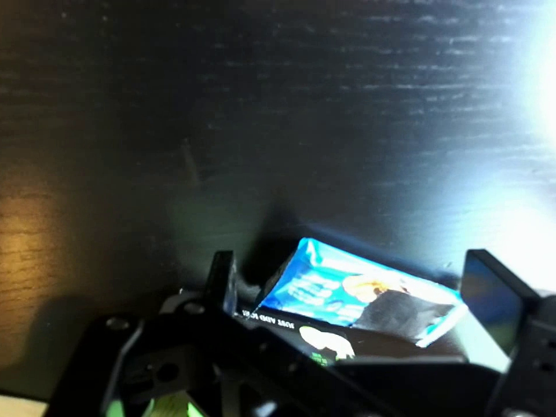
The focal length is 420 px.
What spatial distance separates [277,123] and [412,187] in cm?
7.7

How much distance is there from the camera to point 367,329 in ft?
0.76

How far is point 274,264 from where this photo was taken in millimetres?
206

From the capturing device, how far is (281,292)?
0.646 feet

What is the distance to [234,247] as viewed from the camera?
0.19 meters

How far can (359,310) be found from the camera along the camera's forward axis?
217mm

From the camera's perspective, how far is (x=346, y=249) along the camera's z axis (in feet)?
0.70

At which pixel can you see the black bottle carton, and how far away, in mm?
(282, 324), 215 mm

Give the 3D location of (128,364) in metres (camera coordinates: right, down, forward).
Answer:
(-0.033, 0.035, 0.094)

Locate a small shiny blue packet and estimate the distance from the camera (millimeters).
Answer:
[317,287], 199 millimeters

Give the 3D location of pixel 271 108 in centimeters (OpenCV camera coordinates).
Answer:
(-0.2, -3.7, 15.6)

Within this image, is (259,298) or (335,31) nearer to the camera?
(335,31)

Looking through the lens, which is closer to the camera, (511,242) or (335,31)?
(335,31)

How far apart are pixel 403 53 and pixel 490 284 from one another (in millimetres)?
87

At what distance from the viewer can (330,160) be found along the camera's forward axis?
6.98 inches

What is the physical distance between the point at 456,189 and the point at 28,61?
0.18 meters

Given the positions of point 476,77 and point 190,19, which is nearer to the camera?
point 190,19

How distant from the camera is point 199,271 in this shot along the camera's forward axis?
0.644ft

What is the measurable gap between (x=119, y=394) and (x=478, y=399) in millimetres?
72
